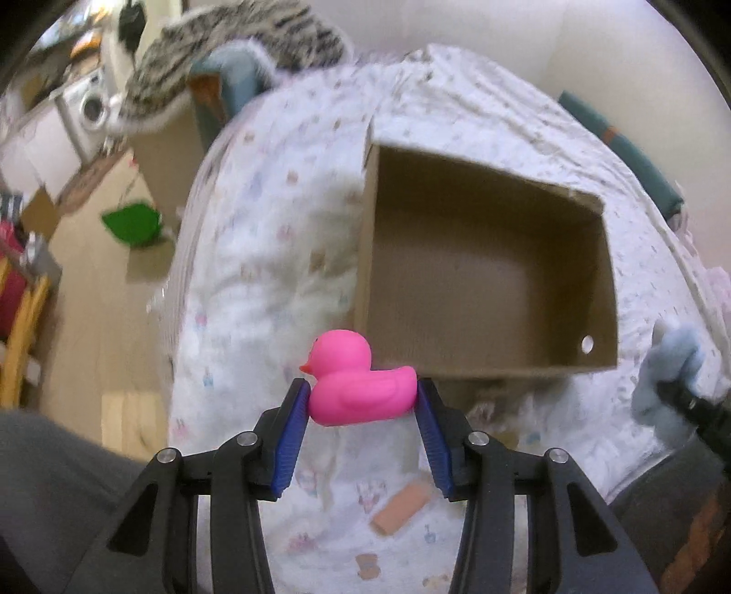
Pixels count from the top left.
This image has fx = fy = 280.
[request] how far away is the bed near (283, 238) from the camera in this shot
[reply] 316 millimetres
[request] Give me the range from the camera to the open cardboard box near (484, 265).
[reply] 311 millimetres
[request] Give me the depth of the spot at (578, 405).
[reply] 254 millimetres
